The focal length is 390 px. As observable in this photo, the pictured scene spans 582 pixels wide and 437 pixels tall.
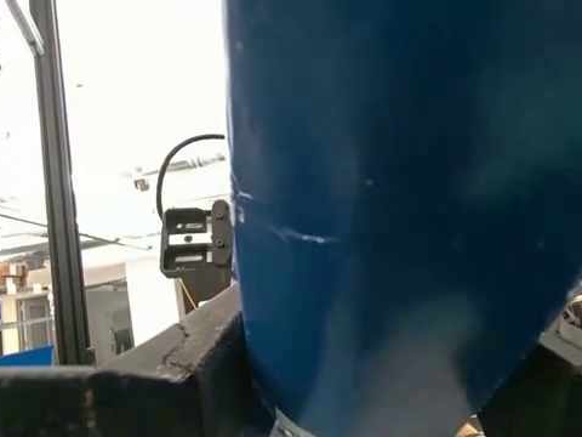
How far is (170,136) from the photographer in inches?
157.81

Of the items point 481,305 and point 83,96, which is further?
point 83,96

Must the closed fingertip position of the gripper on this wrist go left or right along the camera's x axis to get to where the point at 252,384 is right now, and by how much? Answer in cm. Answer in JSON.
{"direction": "left", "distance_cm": 2.5}

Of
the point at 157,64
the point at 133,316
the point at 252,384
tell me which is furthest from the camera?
the point at 133,316

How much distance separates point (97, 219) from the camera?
14.639 ft

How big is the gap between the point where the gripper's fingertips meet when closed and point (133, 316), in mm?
4900

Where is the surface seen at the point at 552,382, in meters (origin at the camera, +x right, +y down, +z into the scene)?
(0.041, 0.026, 0.059)

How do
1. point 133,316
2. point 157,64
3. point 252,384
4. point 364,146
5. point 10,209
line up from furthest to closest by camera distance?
1. point 133,316
2. point 10,209
3. point 157,64
4. point 252,384
5. point 364,146

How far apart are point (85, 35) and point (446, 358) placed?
3.56 metres

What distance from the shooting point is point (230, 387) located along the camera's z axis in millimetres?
74

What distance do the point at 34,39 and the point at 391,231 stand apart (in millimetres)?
820

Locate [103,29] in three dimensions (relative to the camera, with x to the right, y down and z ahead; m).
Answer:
(-1.376, -1.392, 2.952)

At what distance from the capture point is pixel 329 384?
6.6cm

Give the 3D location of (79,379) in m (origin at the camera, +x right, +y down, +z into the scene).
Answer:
(-0.018, 0.014, 0.035)

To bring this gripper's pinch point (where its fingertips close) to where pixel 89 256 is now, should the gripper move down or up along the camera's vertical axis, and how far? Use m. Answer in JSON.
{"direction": "down", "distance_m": 0.416}

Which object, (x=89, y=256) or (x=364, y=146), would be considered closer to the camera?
(x=364, y=146)

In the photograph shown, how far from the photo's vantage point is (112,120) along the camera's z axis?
367.8 centimetres

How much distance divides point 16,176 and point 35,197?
331 millimetres

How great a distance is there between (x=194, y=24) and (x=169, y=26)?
0.624 feet

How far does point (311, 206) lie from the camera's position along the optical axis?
50 mm

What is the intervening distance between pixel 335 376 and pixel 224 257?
0.24 m

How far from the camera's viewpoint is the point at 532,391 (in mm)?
64

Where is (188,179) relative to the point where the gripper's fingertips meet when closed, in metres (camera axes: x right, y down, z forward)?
(-1.120, -0.447, 4.213)

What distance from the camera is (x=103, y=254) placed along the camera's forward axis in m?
4.60

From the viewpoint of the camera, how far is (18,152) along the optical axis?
358.6cm

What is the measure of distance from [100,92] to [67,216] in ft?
10.46

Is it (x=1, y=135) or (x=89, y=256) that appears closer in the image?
(x=1, y=135)
